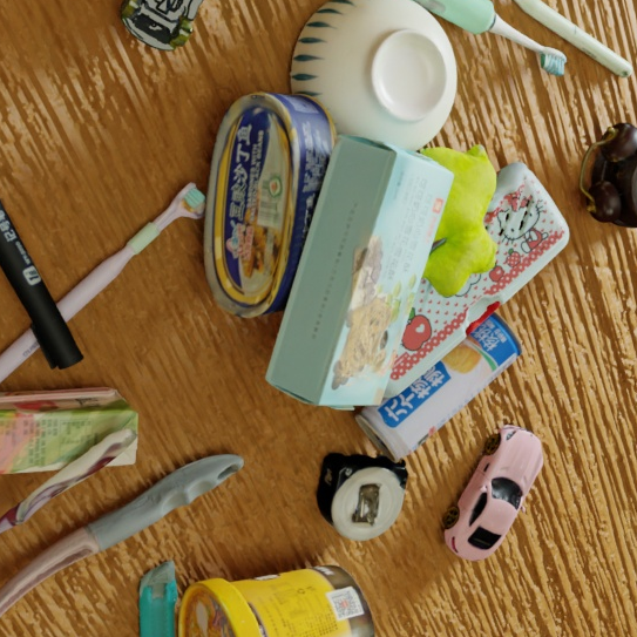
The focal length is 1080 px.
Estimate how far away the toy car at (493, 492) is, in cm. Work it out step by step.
Edges: (532, 433), (457, 557)
True size ≈ 12.3 cm
Apparent size = √((532 - 457)² + (557 - 433)²) = 145 px
Depth = focal length × true size / apparent size = 1080 × 12.3 / 145 = 91.6 cm
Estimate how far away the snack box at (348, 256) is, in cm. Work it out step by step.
Edges: (398, 148), (322, 407)
True size ≈ 17.9 cm
Apparent size = √((398 - 322)² + (407 - 148)²) = 270 px
Depth = focal length × true size / apparent size = 1080 × 17.9 / 270 = 71.6 cm
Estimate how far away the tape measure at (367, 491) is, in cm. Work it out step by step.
Edges: (316, 497), (404, 497)
True size ≈ 7.0 cm
Apparent size = 404 - 316 = 88 px
Depth = focal length × true size / apparent size = 1080 × 7.0 / 88 = 85.9 cm
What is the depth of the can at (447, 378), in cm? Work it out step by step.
Edges: (370, 442), (515, 338)
True size ≈ 13.9 cm
Apparent size = √((515 - 370)² + (442 - 338)²) = 178 px
Depth = focal length × true size / apparent size = 1080 × 13.9 / 178 = 84.3 cm
